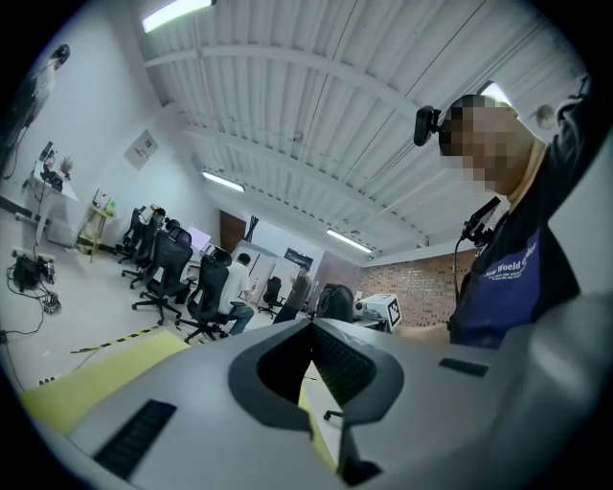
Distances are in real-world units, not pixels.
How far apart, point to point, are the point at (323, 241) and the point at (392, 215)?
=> roughly 209.0 centimetres
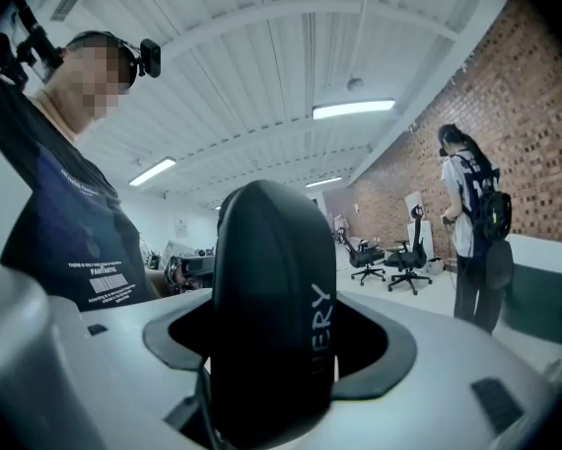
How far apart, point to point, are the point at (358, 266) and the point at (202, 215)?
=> roughly 506.7 centimetres
